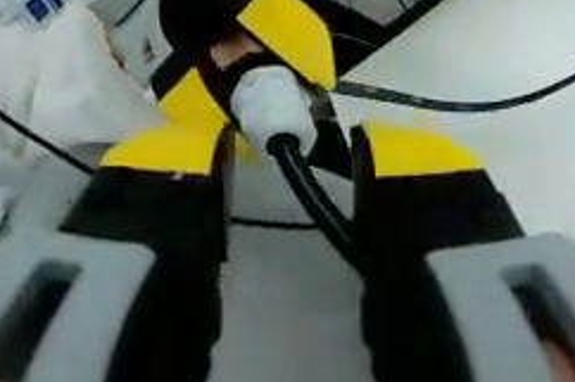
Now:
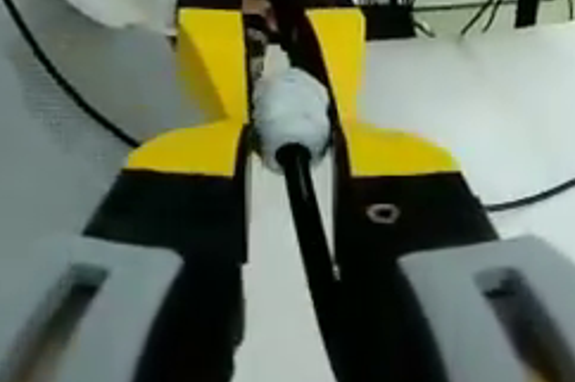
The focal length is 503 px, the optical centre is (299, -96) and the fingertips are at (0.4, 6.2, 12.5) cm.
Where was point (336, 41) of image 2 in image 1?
[276, 23]
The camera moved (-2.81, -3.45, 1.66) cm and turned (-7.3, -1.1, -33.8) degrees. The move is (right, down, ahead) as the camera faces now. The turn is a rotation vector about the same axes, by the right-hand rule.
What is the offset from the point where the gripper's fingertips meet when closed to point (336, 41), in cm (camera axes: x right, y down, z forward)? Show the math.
Same point in image 1: (276, 23)
Lens distortion: small
Corrected for the turn = (276, 23) rotated by (7.3, 1.1, 33.8) degrees = (243, -69)
Shift in y = -69 − 41 = -110 px
Pixels from centre = -69 − (-96) = 27 px
Depth = (focal length × move down − pixels from centre × move ahead) ÷ shift = (503 × (-3.45) − 27 × 1.66) ÷ (-110) = (-1735.35 − 44.82) ÷ (-110) = -1780.17 ÷ (-110) = 16.2 cm
Right of the camera ≈ 1.2 cm
Down from the camera ≈ 4.6 cm
From the fingertips = (right, down, depth) − fingertips = (1.2, 4.6, 16.2) − (0.4, 6.2, 12.5) = (0.8, -1.6, 3.7) cm
Between the fingers? no
